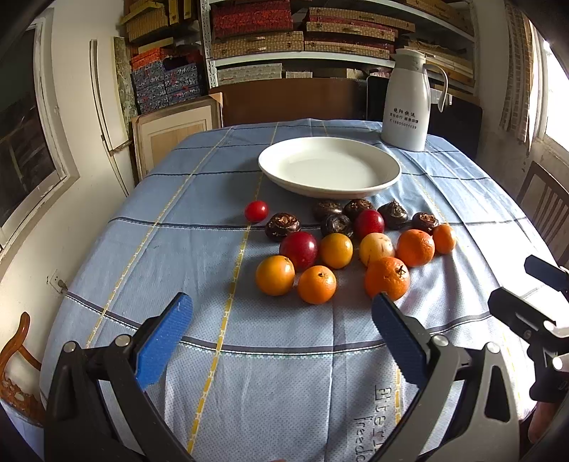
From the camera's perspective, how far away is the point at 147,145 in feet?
3.782

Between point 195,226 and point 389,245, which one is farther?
point 195,226

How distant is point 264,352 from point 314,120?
2.458 ft

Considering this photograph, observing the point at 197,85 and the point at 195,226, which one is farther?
the point at 197,85

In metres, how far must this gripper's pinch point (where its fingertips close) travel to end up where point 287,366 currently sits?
0.079

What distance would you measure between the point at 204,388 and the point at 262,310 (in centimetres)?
9.3

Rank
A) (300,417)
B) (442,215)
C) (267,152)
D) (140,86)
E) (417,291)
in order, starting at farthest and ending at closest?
(140,86) → (267,152) → (442,215) → (417,291) → (300,417)

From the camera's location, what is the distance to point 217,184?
387 millimetres

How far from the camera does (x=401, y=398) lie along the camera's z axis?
11.9cm

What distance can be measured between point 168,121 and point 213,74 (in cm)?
40.3

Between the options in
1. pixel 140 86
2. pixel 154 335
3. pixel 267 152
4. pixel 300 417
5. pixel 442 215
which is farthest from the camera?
pixel 140 86

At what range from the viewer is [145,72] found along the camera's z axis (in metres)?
0.963

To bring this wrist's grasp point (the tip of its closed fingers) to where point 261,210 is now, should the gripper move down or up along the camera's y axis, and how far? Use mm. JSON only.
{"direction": "up", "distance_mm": 65}

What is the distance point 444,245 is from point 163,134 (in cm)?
146.1

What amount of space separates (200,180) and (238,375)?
0.365 metres

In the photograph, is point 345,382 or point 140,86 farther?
point 140,86

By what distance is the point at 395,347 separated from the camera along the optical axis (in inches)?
3.10

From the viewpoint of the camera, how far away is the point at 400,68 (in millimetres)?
390

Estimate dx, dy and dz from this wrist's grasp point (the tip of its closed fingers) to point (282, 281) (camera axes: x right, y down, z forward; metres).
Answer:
(0.001, 0.008, 0.066)

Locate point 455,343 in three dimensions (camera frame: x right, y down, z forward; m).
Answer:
(0.169, 0.106, 0.142)

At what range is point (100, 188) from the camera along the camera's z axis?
3.122ft

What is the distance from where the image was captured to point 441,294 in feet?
0.617

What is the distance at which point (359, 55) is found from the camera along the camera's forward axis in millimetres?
918

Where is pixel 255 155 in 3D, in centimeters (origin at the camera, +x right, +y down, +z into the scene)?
(-5.9, -18.1, 47.9)

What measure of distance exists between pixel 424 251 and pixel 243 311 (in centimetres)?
20.0

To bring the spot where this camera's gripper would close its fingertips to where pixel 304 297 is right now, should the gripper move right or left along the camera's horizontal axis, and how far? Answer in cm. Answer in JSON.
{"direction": "right", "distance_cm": 2.2}

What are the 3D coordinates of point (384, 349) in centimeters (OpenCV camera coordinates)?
(8.9, 10.0, 15.6)
